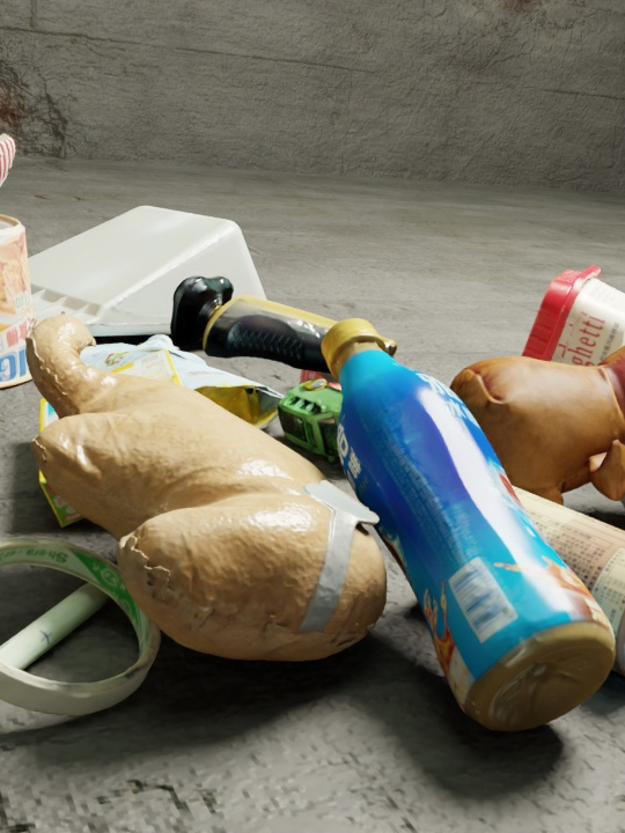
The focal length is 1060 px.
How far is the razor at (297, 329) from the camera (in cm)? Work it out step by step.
Opposite edges: (173, 305), (395, 352)
True span across the view ≈ 16.7 cm
Span in the image = √((395 − 173)² + (352 − 305)²) = 227 px
Distance = focal length × true span / span in the image = 1060 × 16.7 / 227 = 78.0 cm
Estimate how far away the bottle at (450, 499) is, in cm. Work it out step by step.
Opposite edges: (320, 341), (567, 712)
True span across the view ≈ 19.7 cm
Span in the image = √((567 − 320)² + (712 − 341)²) = 446 px
Distance = focal length × true span / span in the image = 1060 × 19.7 / 446 = 46.8 cm
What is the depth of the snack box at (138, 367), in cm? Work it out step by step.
Opposite edges: (170, 351), (52, 512)
True span across the view ≈ 11.4 cm
Span in the image = √((170 − 52)² + (512 − 351)²) = 200 px
Distance = focal length × true span / span in the image = 1060 × 11.4 / 200 = 60.4 cm
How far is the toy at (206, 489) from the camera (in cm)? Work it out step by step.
Opposite edges: (33, 380), (385, 592)
True span across the view ≈ 18.6 cm
Span in the image = √((385 − 33)² + (592 − 380)²) = 411 px
Distance = focal length × true span / span in the image = 1060 × 18.6 / 411 = 48.0 cm
